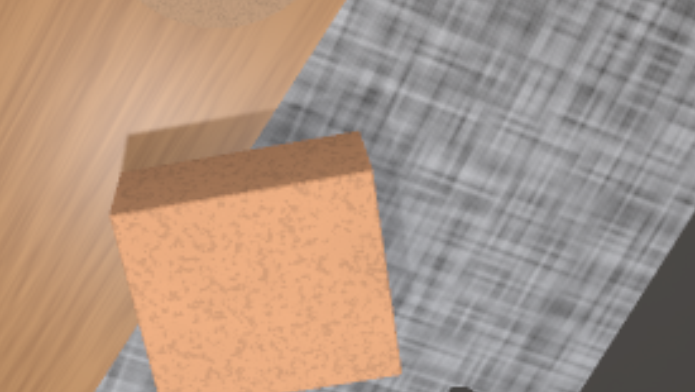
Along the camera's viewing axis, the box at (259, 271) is 15.4 inches out.
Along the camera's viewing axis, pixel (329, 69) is 15.8 inches out.
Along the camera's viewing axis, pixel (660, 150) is 17.3 inches out.
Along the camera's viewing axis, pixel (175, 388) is 16.3 inches out.
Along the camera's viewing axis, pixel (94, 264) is 17.0 inches out.
